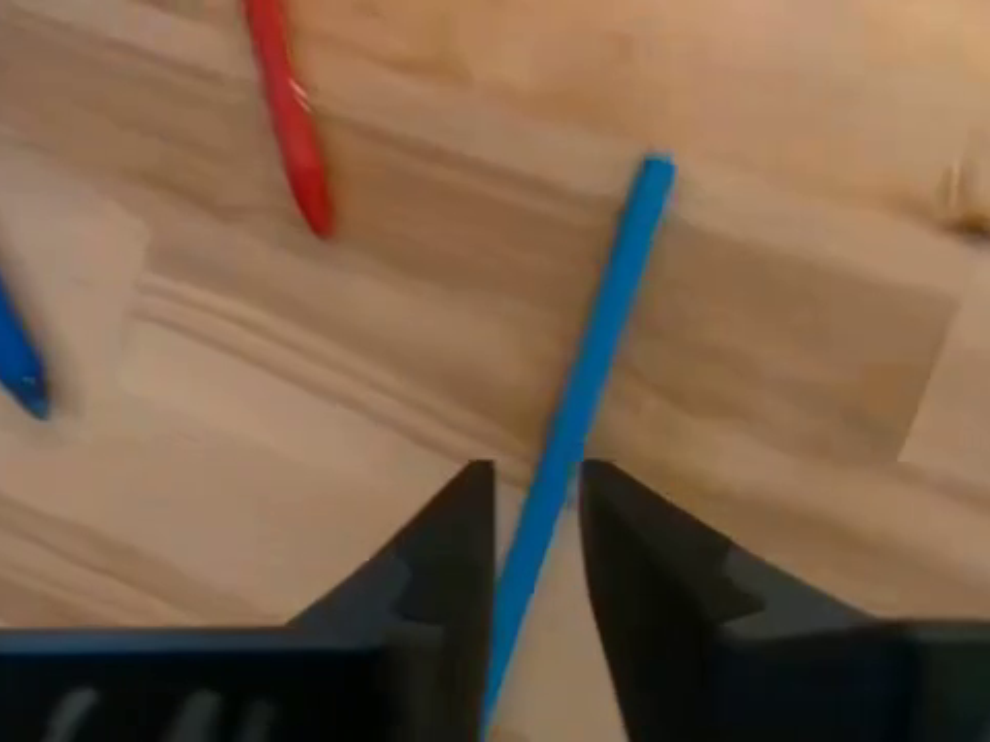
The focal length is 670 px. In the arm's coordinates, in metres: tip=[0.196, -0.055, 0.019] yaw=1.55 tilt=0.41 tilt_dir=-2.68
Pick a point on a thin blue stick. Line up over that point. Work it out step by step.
Thin blue stick: pixel (603, 328)
Going straight down, the gripper lands at: (563, 458)
Error right in the picture ≈ 0.008 m
Error up in the picture ≈ 0.027 m
Picture right, in the arm's axes = (cos(yaw), sin(yaw)) = (cos(1.55), sin(1.55)) = (0.021, 1.000)
Picture up, in the arm's axes = (-sin(yaw), cos(yaw)) = (-1.000, 0.021)
Move = error right × picture right + error up × picture up = 0.008 × (0.021, 1.000) + 0.027 × (-1.000, 0.021) = (-0.027, 0.009) m
New position = tip + move = (0.196, -0.055) + (-0.027, 0.009) = (0.169, -0.046) m
Length of the move = √((-0.027)² + 0.009²) = 0.028 m
Lined up already (within 0.02 m)? 0.028 ≥ 0.02, so no
